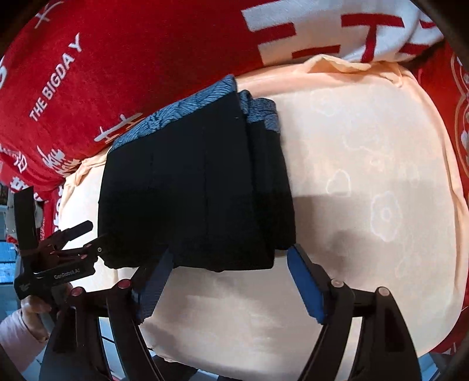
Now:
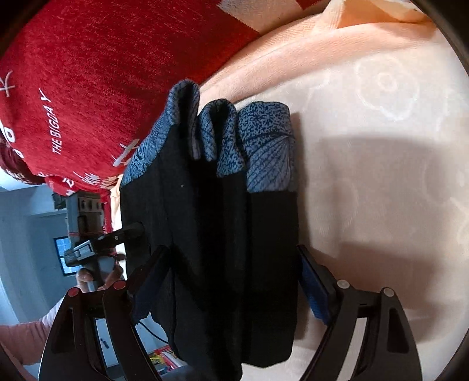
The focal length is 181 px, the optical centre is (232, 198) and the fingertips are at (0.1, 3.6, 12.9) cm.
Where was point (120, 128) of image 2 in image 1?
[135, 97]
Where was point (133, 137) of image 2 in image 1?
[139, 110]
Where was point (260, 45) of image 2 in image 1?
[261, 72]
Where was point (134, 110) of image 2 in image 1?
[160, 86]
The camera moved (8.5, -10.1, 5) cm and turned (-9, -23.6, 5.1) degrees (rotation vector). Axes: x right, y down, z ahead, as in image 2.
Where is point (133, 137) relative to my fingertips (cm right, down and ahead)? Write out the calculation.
In image 1: (139, 110)
Lens distortion: too large to triangulate
Estimated depth ≈ 25.2 cm
Right of the camera ≈ -16.2 cm
Down from the camera ≈ -9.9 cm
From the fingertips = (right, down, depth) − fingertips = (-16.2, -9.9, 25.2) − (0.1, 3.6, 12.9) = (-16.3, -13.5, 12.3) cm
Between the fingers? no
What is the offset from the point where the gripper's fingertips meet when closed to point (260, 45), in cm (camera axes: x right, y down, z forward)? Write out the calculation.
In image 1: (261, 72)
Lens distortion: large, but it has little effect on this depth
Without the rotation = (261, 72) rotated by (9, 23.6, -5.1) degrees = (342, -11)
Parallax in x = 342 − 260 = 82 px
Pixels from centre = 342 − 232 = 110 px
Depth = (focal length × move right − pixels from centre × move ahead) / parallax = (181 × 8.5 − 110 × 5) / 82 = (1538.5 − 550) / 82 = 988.5 / 82 = 12.1 cm
Right of the camera ≈ 2.6 cm
Down from the camera ≈ -14.2 cm
From the fingertips = (right, down, depth) − fingertips = (2.6, -14.2, 12.1) − (0.1, 3.6, 12.9) = (2.5, -17.8, -0.8) cm
Between the fingers? no
